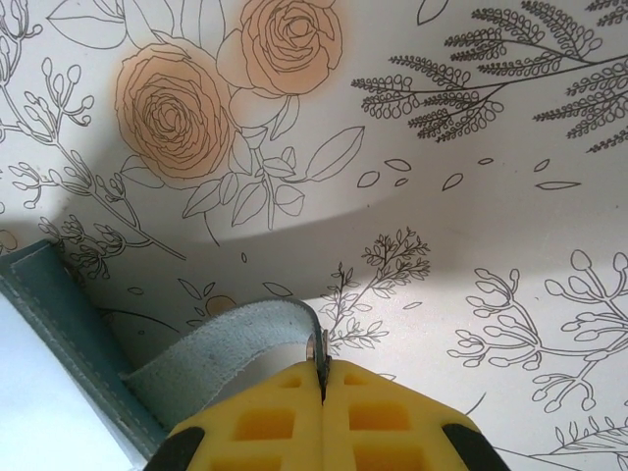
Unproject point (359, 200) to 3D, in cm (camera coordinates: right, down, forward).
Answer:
(1.2, -1.0, 10.6)

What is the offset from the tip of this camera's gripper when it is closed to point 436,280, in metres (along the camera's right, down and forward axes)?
(0.033, -0.023, 0.016)

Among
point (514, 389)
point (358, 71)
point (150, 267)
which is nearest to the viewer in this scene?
point (358, 71)

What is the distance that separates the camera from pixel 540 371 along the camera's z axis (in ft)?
0.366

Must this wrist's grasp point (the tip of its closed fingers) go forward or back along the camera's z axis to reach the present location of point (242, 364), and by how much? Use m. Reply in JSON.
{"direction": "forward", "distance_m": 0.035}

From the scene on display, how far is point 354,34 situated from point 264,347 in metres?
0.095

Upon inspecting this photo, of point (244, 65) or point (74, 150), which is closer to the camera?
point (244, 65)

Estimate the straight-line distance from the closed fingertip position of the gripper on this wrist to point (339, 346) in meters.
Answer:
0.035

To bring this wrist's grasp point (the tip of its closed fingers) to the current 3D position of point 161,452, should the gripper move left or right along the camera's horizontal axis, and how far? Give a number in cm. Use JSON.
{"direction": "left", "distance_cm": 2.4}

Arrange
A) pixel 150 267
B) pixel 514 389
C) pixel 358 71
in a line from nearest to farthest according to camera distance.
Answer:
1. pixel 358 71
2. pixel 514 389
3. pixel 150 267

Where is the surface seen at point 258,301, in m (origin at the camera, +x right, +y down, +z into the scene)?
(-0.019, 0.022, 0.127)

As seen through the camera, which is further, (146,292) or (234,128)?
(146,292)

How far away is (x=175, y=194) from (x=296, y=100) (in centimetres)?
5.0

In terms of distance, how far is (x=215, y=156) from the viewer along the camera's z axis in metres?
0.112

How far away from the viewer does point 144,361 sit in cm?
15.7

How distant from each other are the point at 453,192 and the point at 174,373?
0.107m

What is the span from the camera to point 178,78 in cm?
10.6

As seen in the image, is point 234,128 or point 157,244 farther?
point 157,244

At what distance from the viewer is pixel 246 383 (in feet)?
0.466

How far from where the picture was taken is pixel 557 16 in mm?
79

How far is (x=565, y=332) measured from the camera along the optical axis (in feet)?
0.344

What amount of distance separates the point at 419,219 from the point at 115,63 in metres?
0.097

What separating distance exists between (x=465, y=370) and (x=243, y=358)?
71 mm

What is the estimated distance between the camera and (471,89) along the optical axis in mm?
88

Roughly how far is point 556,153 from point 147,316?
143 mm

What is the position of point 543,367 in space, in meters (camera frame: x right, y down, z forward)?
(0.066, 0.039, 0.111)

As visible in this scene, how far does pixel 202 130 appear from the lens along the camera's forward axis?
4.34 inches
